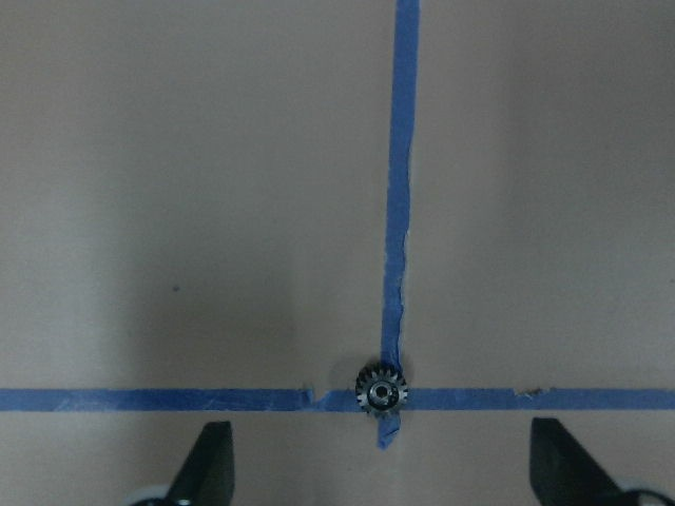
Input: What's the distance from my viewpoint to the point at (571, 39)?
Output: 8.0 in
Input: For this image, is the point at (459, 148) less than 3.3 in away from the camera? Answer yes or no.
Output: No
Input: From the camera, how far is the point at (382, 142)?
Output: 8.0 in
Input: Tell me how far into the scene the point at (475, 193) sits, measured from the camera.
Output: 8.2 in
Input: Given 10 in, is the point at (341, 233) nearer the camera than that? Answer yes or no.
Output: Yes
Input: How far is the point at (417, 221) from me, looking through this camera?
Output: 8.2 in
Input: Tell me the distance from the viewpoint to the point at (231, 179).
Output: 8.0 in
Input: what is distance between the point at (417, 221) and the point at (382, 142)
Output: 1.4 in
